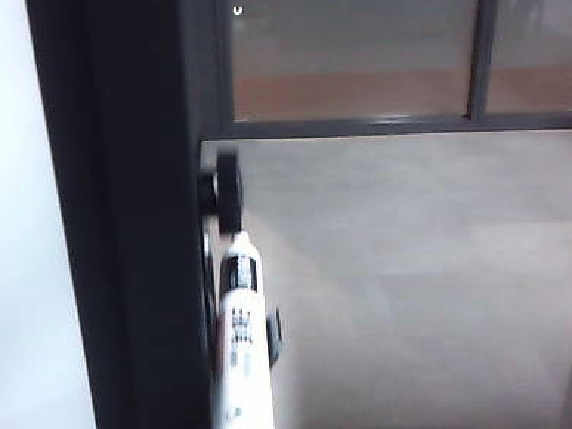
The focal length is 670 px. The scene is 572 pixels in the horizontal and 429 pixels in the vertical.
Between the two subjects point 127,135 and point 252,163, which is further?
point 252,163

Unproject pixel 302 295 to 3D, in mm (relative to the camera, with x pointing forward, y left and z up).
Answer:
(1799, -44, -216)

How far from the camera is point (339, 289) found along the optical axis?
1.822 m

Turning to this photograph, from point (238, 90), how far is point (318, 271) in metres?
1.199

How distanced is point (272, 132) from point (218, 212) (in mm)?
2755

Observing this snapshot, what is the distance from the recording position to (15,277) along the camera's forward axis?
18.2cm

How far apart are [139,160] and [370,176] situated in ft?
7.911

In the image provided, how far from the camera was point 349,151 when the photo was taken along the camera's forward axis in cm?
276.3

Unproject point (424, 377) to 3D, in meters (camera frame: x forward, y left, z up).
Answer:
(1.490, -0.305, -0.360)

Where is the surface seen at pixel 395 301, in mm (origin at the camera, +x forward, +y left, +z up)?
(1768, -285, -226)

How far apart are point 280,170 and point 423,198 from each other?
0.560 metres

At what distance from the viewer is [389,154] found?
273.9 centimetres

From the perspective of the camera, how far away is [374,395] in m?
1.439

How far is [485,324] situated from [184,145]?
5.354 ft

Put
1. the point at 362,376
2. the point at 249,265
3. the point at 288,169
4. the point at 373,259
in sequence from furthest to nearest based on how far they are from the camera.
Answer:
the point at 288,169 → the point at 373,259 → the point at 362,376 → the point at 249,265

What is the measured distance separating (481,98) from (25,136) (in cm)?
289.2

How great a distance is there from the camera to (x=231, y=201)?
0.171m

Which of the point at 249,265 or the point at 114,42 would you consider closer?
the point at 114,42

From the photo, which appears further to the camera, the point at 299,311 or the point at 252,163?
the point at 252,163

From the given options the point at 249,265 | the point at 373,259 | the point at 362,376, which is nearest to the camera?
the point at 249,265

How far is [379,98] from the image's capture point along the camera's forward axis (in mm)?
2887

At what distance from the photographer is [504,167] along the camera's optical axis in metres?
2.593

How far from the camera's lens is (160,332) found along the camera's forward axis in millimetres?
173
